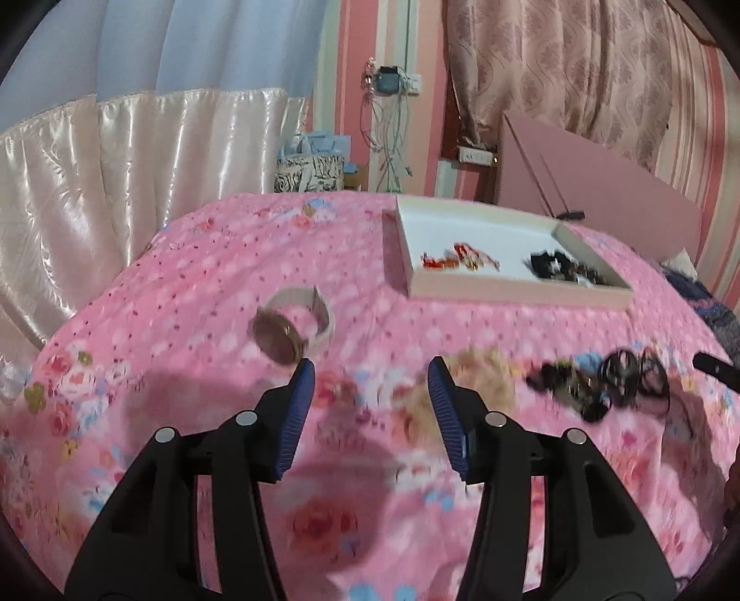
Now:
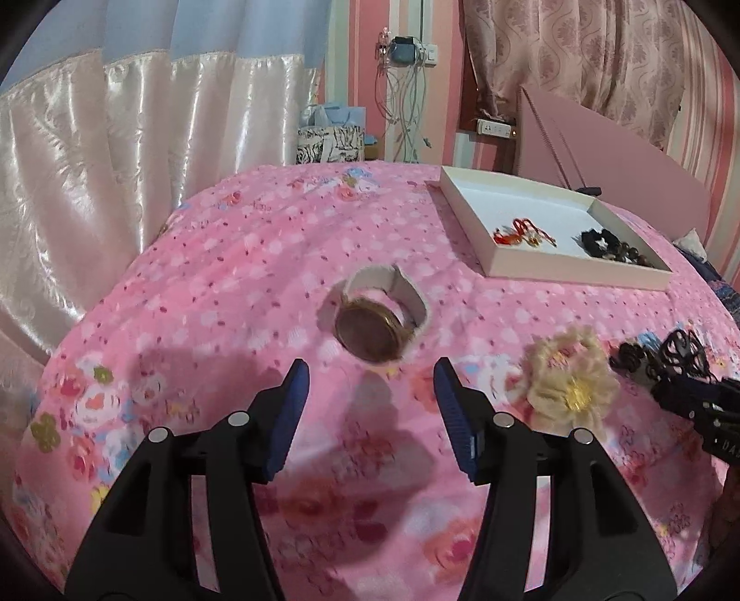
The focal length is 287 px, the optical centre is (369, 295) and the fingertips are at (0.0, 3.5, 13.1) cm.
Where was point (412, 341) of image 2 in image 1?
[308, 349]
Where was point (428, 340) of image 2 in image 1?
[332, 350]
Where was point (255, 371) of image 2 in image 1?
[193, 363]
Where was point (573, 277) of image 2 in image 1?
[509, 298]
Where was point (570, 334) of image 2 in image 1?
[471, 352]
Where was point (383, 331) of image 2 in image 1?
[286, 339]
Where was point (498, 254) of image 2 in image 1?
[417, 277]
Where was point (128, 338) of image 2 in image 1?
[107, 333]
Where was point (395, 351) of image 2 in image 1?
[294, 356]
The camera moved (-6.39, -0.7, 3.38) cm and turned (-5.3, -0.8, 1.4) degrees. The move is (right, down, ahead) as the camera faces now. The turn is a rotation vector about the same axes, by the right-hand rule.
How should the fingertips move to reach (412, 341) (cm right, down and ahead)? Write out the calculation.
Match in image 1: (308, 349)
Lens distortion: small
Without the rotation = (308, 349) rotated by (5.3, 0.8, -1.4) degrees = (314, 323)
Disparity in x = 314 - 412 = -98 px
Pixels from centre = 314 - 369 = -55 px
Depth = (focal length * move right - pixels from centre * move ahead) / disparity = (287 * (-6.39) - (-55) * 3.38) / (-98) = (-1833.93 - (-185.9)) / (-98) = -1648.03 / (-98) = 16.8 cm
Right of the camera = (x - centre x) * depth / focal length = (412 - 369) * 16.8 / 287 = 2.5 cm
Down from the camera = (y - centre y) * depth / focal length = (341 - 295) * 16.8 / 287 = 2.7 cm
Offset = (right, down, depth) - fingertips = (2.5, 2.7, 16.8) - (0.0, 3.5, 13.1) = (2.5, -0.8, 3.7) cm
If I closed now, would that point be between the fingertips? no
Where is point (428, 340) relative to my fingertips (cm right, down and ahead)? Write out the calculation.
Match in image 1: (332, 350)
Lens distortion: small
Without the rotation = (332, 350) rotated by (5.3, 0.8, -1.4) degrees = (338, 324)
Disparity in x = 338 - 428 = -90 px
Pixels from centre = 338 - 369 = -31 px
Depth = (focal length * move right - pixels from centre * move ahead) / disparity = (287 * (-6.39) - (-31) * 3.38) / (-90) = (-1833.93 - (-104.78)) / (-90) = -1729.15 / (-90) = 19.2 cm
Right of the camera = (x - centre x) * depth / focal length = (428 - 369) * 19.2 / 287 = 3.9 cm
Down from the camera = (y - centre y) * depth / focal length = (340 - 295) * 19.2 / 287 = 3.0 cm
Offset = (right, down, depth) - fingertips = (3.9, 3.0, 19.2) - (0.0, 3.5, 13.1) = (3.9, -0.5, 6.1) cm
If I closed now, would that point be between the fingertips? no
